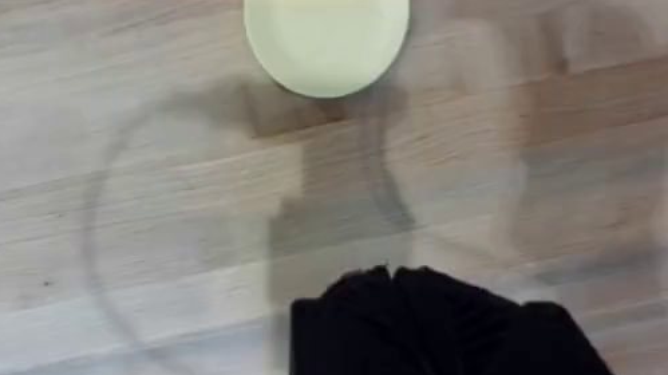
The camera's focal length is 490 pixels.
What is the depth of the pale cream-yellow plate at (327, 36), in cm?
34.8
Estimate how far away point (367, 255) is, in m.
0.38
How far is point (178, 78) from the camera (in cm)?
35.3
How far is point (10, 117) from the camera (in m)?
0.35
